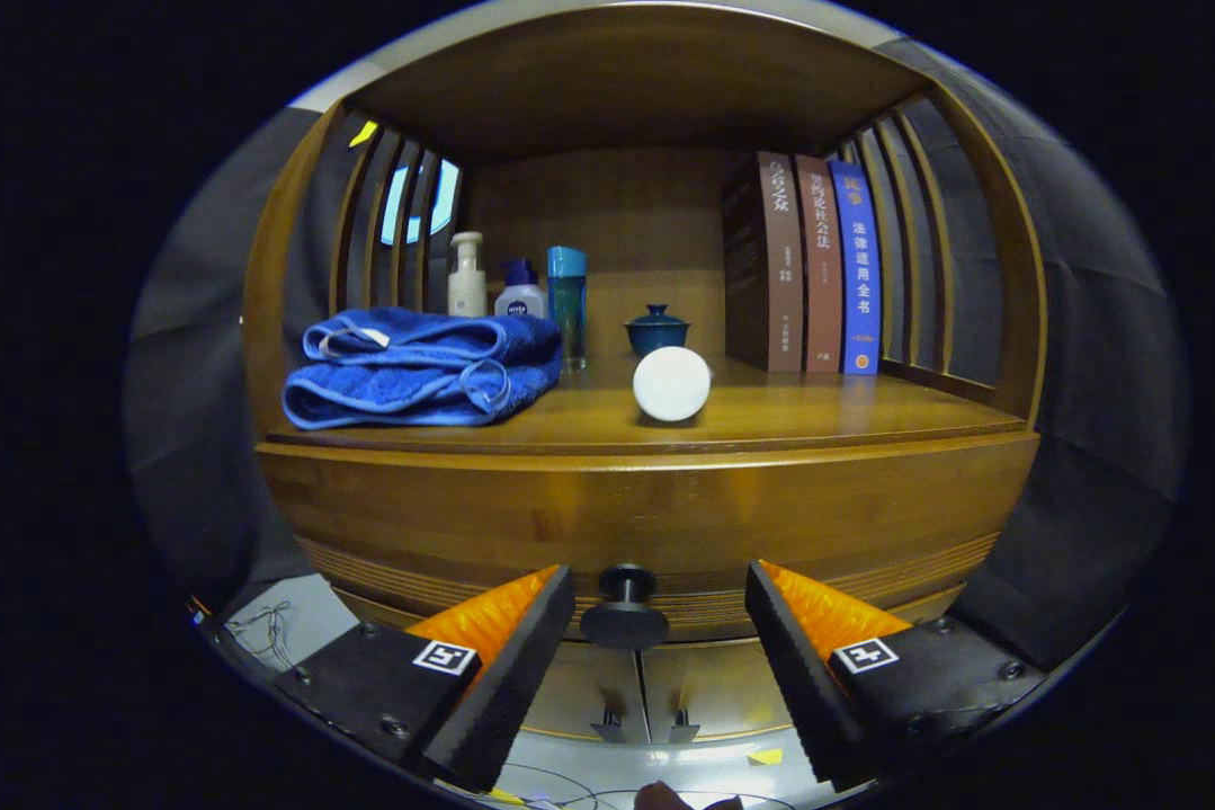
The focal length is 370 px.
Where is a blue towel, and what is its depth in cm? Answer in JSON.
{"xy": [414, 367], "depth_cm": 17.1}
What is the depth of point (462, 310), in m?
0.331
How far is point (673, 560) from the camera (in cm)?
14.6
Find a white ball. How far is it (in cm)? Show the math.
Pixel: (670, 375)
Edges: (633, 383), (709, 383)
Size in the image = 709 - 633 = 76 px
True size: about 3.6 cm
Depth = focal length * true size / size in the image = 370 * 3.6 / 76 = 17.5 cm
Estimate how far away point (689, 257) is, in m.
0.436
